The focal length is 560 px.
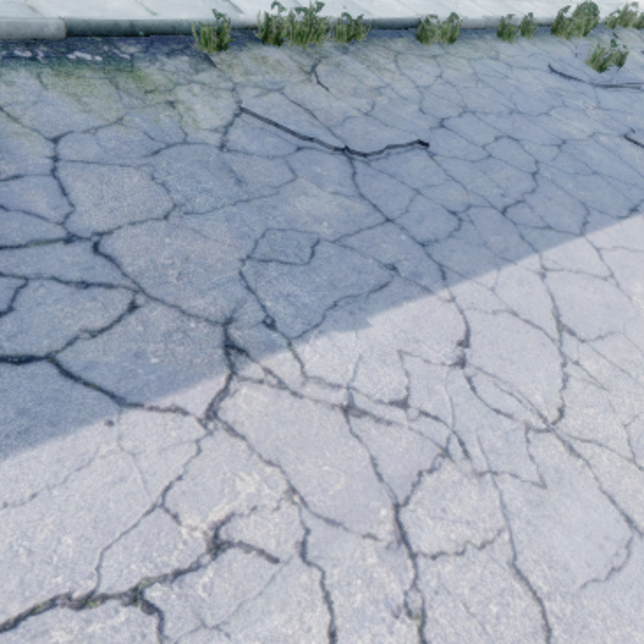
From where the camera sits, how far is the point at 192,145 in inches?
165

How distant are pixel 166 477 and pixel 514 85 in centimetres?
641

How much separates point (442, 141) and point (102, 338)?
361 cm

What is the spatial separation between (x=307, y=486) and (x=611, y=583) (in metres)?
1.45

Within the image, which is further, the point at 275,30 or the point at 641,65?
the point at 641,65

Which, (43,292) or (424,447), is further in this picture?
(43,292)

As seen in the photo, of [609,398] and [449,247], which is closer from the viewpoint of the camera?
[609,398]

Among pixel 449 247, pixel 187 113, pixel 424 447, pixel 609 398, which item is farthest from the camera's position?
pixel 187 113

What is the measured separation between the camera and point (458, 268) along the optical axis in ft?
12.6

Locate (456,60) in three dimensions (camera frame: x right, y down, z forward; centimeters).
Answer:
(173, -333, 685)

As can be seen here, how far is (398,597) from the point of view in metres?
2.25

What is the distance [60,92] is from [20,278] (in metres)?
1.94

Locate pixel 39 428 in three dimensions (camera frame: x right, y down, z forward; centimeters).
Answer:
(-111, 42, 252)

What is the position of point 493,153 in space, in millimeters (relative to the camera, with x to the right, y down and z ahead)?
(1683, -1640, 5223)

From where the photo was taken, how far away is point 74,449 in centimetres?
248

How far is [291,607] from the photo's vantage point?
2.18m

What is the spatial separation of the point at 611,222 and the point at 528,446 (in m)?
2.93

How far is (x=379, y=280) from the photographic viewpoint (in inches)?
141

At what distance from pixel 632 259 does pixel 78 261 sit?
409cm

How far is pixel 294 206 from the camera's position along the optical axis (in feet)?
12.9

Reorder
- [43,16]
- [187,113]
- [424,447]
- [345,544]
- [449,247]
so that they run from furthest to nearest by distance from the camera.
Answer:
1. [43,16]
2. [187,113]
3. [449,247]
4. [424,447]
5. [345,544]

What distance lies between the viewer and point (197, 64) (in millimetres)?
5110

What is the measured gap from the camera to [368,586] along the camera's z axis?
2.27m
